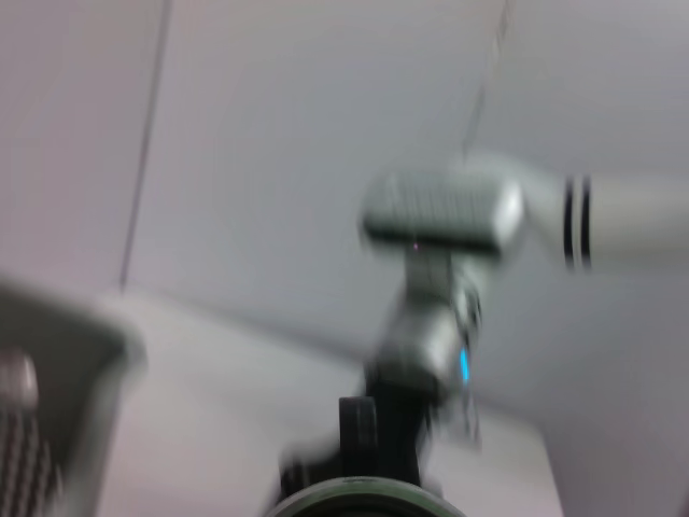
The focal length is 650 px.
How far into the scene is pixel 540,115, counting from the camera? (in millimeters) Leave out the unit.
792

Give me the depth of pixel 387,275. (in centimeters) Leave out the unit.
86.1

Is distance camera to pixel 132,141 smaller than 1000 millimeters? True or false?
true

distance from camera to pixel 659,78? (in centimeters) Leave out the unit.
77.0

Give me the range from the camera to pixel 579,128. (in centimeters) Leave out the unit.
79.2

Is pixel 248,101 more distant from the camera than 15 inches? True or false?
true

